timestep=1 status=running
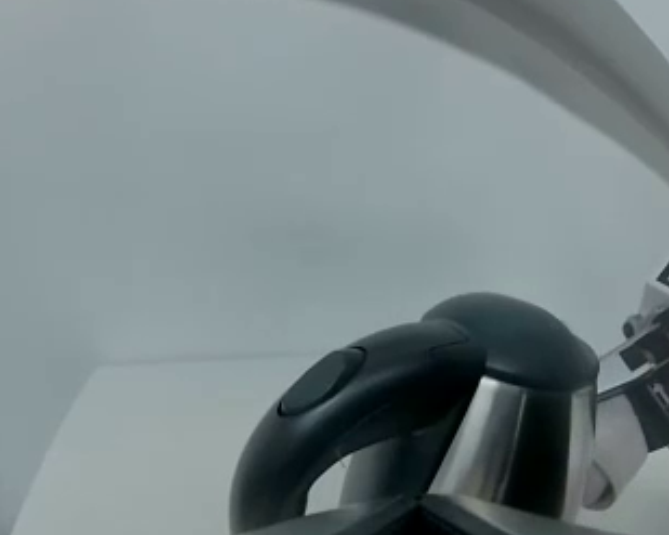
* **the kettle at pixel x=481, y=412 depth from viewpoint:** 11.1 centimeters
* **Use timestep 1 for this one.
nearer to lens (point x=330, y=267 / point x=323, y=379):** Point x=323, y=379
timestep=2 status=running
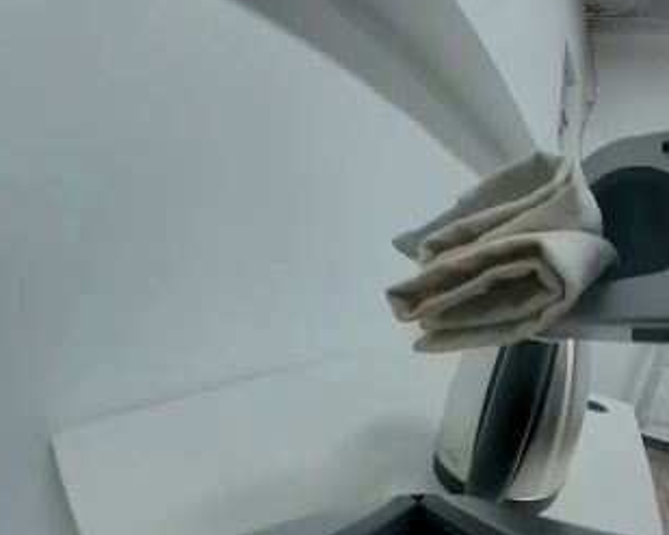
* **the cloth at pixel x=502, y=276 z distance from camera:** 10.1 centimeters
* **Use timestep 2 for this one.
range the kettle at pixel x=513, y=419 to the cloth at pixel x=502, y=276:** 12.9 centimeters
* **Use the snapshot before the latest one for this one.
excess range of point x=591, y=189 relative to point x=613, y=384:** 43.5 centimeters
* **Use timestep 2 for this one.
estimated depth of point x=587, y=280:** 9.4 centimeters
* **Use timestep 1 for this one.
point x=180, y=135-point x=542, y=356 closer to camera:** Point x=542, y=356
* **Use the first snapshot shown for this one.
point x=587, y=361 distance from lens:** 10.6 centimeters
